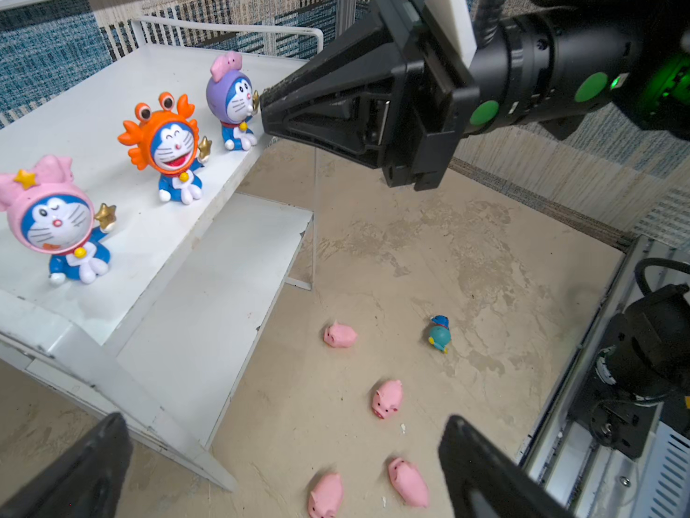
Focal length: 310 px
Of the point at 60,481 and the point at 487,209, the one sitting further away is the point at 487,209.
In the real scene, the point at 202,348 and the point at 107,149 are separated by 183 mm, point to point.
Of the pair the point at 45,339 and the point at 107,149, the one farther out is the point at 107,149.
